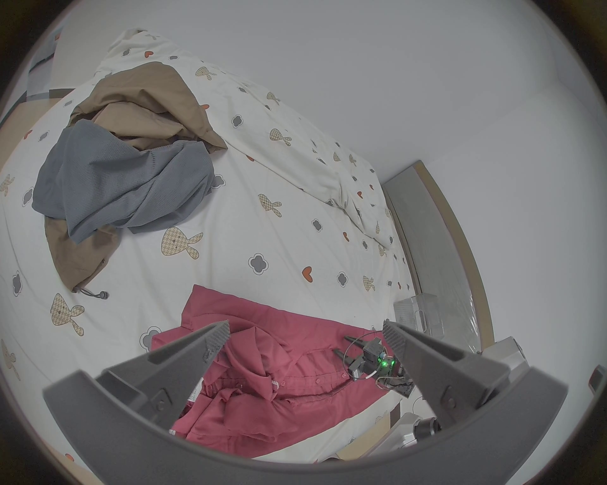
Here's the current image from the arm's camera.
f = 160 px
farther of the spot at pixel (x=246, y=285) and the spot at pixel (x=361, y=103) - The spot at pixel (x=361, y=103)
the spot at pixel (x=321, y=297) to the spot at pixel (x=154, y=245) depth separation - 19.6 cm
the spot at pixel (x=383, y=238) observed depth - 76.1 cm
far object the spot at pixel (x=198, y=163) vs the spot at pixel (x=288, y=253) - The spot at pixel (x=288, y=253)
